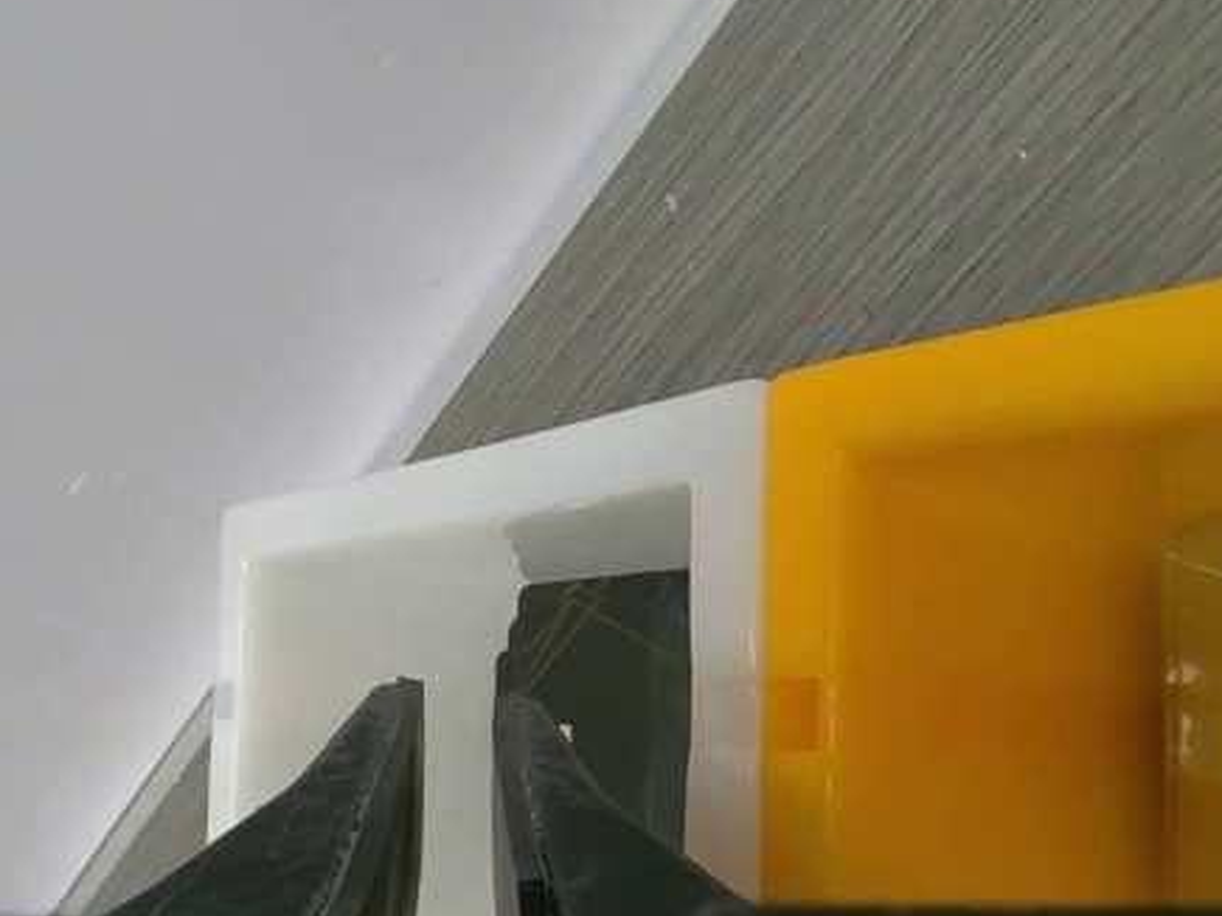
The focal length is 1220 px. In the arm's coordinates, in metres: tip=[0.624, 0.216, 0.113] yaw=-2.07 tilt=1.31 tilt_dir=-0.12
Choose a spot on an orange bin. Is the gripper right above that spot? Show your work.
Orange bin: pixel (990, 473)
Where the gripper would land: (876, 766)
Error right in the picture ≈ 0.062 m
Error up in the picture ≈ 0.020 m
Picture right, in the arm's axes = (cos(yaw), sin(yaw)) = (cos(-2.07), sin(-2.07)) = (-0.479, -0.878)
Picture up, in the arm's axes = (-sin(yaw), cos(yaw)) = (0.878, -0.479)
Move = error right · picture right + error up · picture up = 0.062 · (-0.479, -0.878) + 0.020 · (0.878, -0.479) = (-0.012, -0.064) m
Goal = tip + move = (0.624, 0.216) + (-0.012, -0.064) = (0.612, 0.152) m
Length of the move = √((-0.012)² + (-0.064)²) = 0.065 m
Lined up (within 0.02 m)? 0.065 ≥ 0.02, so no
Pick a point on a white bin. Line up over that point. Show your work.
White bin: pixel (450, 504)
Where the gripper would land: (876, 766)
Error right in the picture ≈ -0.009 m
Error up in the picture ≈ 0.031 m
Picture right, in the arm's axes = (cos(yaw), sin(yaw)) = (cos(-2.07), sin(-2.07)) = (-0.479, -0.878)
Picture up, in the arm's axes = (-sin(yaw), cos(yaw)) = (0.878, -0.479)
Move = error right · picture right + error up · picture up = -0.009 · (-0.479, -0.878) + 0.031 · (0.878, -0.479) = (0.032, -0.007) m
Goal = tip + move = (0.624, 0.216) + (0.032, -0.007) = (0.656, 0.209) m
Length of the move = √(0.032² + (-0.007)²) = 0.033 m
Lined up before the move (within 0.02 m)? 0.033 ≥ 0.02, so no
